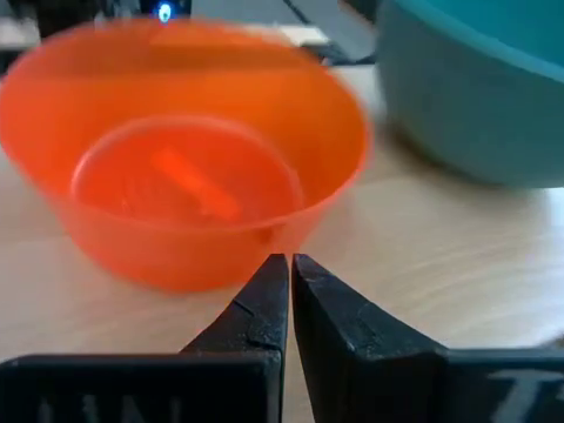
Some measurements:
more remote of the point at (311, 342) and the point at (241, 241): point at (241, 241)
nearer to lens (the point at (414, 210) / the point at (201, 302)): point at (201, 302)
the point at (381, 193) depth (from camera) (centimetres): 18.7
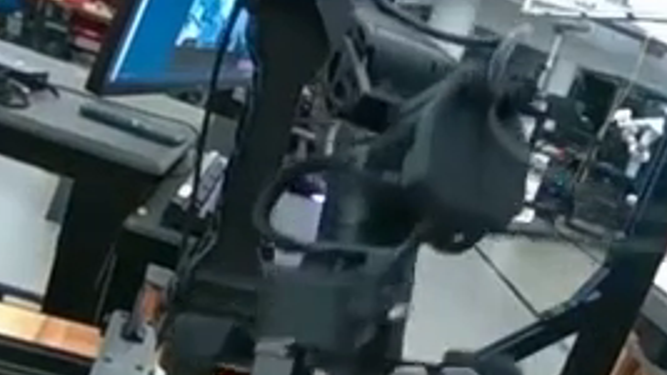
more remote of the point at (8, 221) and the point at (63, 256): point at (8, 221)
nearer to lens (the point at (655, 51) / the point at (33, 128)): point at (33, 128)
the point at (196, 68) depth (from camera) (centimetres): 118.1
